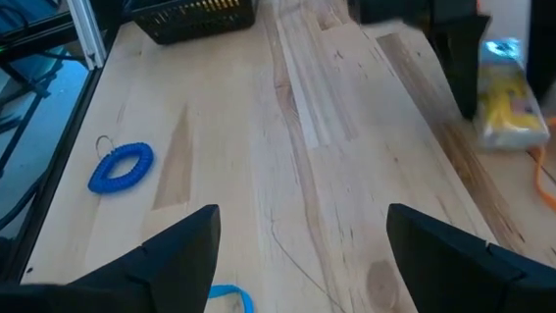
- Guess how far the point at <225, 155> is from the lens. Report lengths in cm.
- 25.9 cm
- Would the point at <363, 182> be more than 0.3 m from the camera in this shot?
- No
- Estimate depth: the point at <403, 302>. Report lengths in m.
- 0.162 m
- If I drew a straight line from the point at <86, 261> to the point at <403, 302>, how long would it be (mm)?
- 214 mm
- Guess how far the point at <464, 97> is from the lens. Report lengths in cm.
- 20.6 cm
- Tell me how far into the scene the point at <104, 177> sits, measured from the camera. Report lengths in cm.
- 27.2 cm
